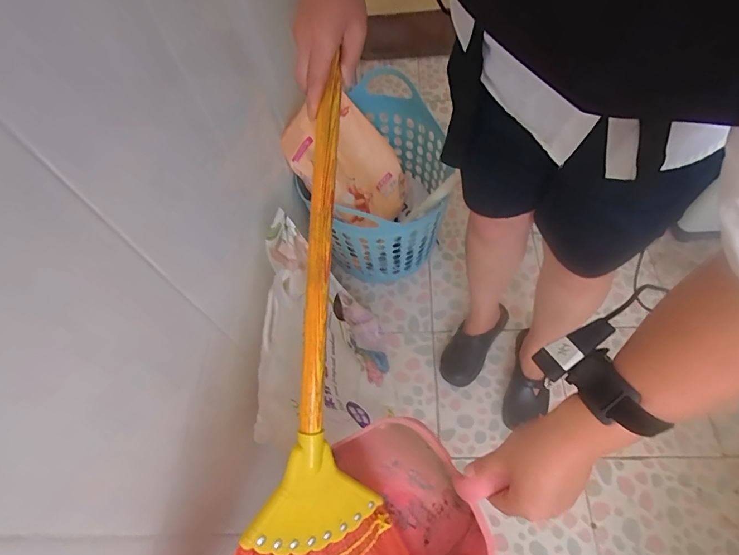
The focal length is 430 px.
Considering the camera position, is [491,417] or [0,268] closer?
[0,268]

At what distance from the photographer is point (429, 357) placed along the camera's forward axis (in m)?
1.084

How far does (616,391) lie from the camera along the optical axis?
31.5 cm

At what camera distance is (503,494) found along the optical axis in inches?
15.44

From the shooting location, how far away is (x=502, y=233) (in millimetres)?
761

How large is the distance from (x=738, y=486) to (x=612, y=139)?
0.985 m

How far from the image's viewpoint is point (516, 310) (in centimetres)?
112.6

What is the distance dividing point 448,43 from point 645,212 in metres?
2.001

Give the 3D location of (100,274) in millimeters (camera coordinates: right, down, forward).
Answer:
(-310, -3, 513)

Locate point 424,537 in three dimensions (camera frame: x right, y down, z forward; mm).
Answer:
(75, 349, 566)

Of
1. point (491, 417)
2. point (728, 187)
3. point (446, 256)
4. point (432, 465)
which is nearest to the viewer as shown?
point (728, 187)

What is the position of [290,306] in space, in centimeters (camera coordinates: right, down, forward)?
(-13.4, 5.1, 74.8)

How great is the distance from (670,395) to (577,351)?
75 mm

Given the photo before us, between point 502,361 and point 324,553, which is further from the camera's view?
point 502,361

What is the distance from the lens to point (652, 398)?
11.72 inches

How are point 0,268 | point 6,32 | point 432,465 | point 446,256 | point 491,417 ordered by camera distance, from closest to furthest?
1. point 6,32
2. point 0,268
3. point 432,465
4. point 491,417
5. point 446,256

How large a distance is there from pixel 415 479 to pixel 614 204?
44.2 centimetres

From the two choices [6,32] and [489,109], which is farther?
[489,109]

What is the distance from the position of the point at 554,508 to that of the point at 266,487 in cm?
47.1

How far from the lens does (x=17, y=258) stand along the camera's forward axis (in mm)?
401

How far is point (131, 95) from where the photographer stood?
1.805ft

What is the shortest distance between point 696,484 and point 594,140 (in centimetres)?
93.0

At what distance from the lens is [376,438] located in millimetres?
600
